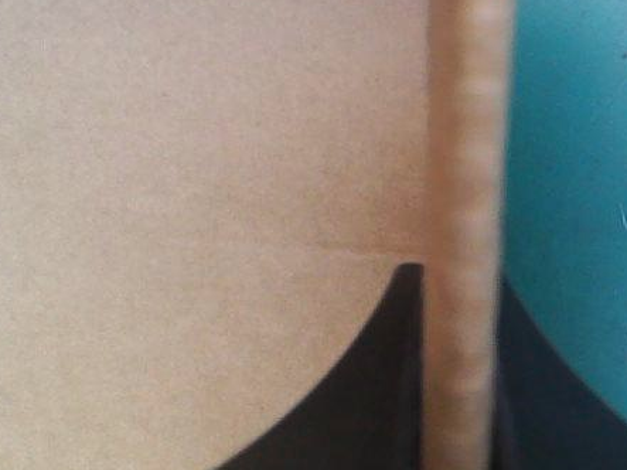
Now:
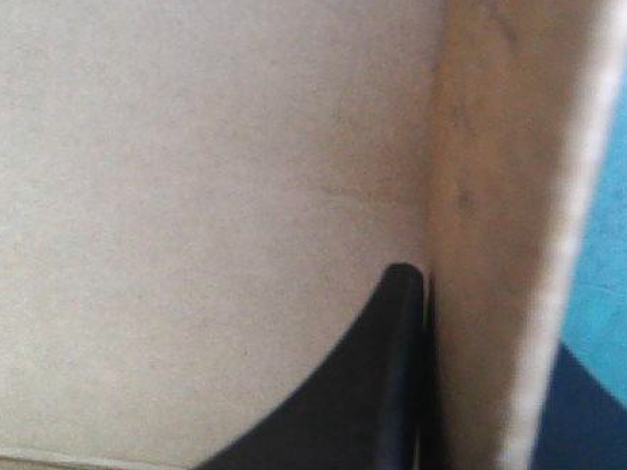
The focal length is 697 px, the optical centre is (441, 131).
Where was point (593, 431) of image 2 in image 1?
on the gripper
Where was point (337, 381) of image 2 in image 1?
on the gripper
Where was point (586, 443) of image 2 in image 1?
on the gripper
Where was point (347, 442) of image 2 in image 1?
on the gripper
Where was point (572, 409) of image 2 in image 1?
on the gripper
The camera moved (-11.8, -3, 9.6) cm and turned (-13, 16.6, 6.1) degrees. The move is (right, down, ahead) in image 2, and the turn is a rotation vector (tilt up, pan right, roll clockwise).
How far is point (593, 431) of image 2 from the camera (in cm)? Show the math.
In image 1: it moves with the camera, so can't triangulate
Depth by eye ≈ 7.2 cm
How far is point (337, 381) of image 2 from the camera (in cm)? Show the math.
In image 1: it moves with the camera, so can't triangulate
Depth by eye ≈ 8.2 cm
